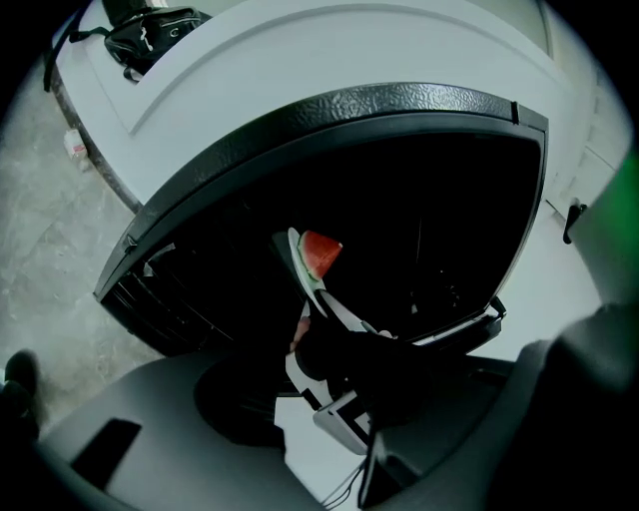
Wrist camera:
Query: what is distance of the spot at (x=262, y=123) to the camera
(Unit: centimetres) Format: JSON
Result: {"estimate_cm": 6}
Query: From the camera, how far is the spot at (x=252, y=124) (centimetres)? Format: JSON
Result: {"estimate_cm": 6}
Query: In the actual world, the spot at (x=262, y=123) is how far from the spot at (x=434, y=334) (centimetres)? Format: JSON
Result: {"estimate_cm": 39}
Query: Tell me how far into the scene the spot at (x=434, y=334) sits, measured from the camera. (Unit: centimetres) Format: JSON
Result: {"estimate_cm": 24}
